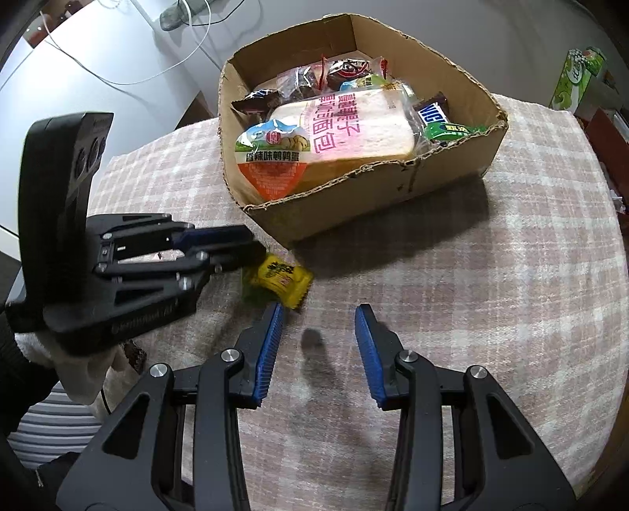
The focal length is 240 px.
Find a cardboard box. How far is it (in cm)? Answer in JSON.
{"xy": [372, 187], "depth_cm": 11.2}
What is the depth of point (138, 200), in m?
0.257
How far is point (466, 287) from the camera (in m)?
0.129
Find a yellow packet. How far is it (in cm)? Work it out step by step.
Pixel: (289, 281)
Edge pixels: (261, 264), (304, 293)
Apparent size = √((304 − 261)² + (293 − 264)²) = 52 px
True size ≈ 3.5 cm
Distance = focal length × true size ÷ apparent size = 240 × 3.5 ÷ 52 = 16.2 cm
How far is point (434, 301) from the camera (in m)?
0.132
